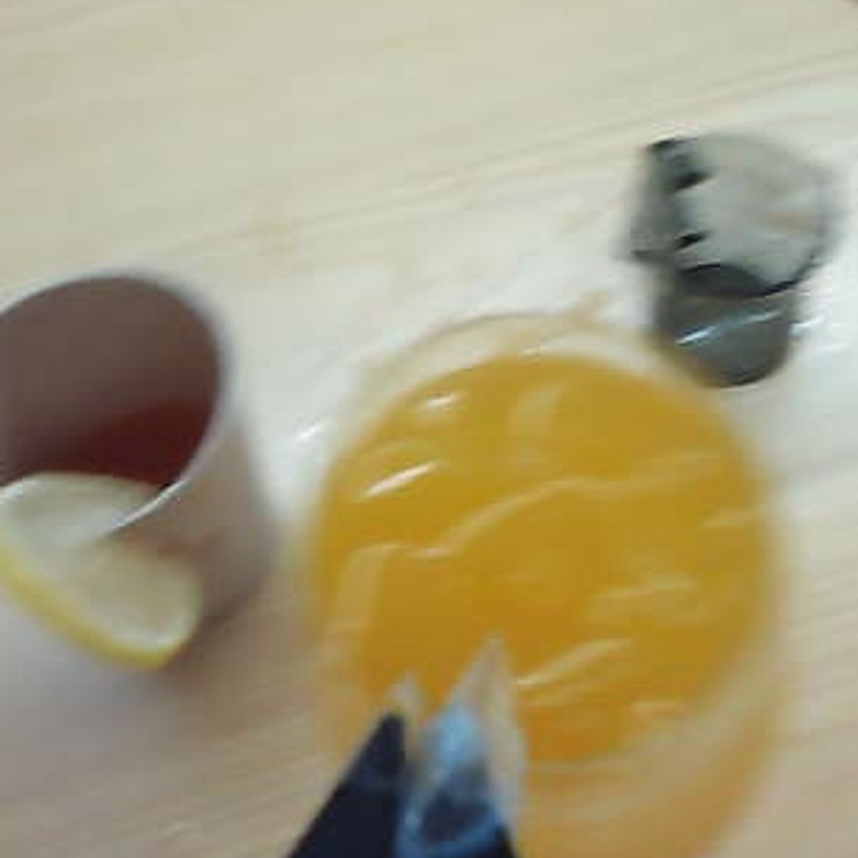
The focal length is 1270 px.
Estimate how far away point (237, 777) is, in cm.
34.2
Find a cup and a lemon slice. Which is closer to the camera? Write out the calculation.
Cup: pixel (102, 375), depth ≈ 35.0 cm
Lemon slice: pixel (127, 600), depth ≈ 28.0 cm
Compare the depths: 28.0 < 35.0
Closer: lemon slice
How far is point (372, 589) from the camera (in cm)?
17.2
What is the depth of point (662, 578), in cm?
17.0
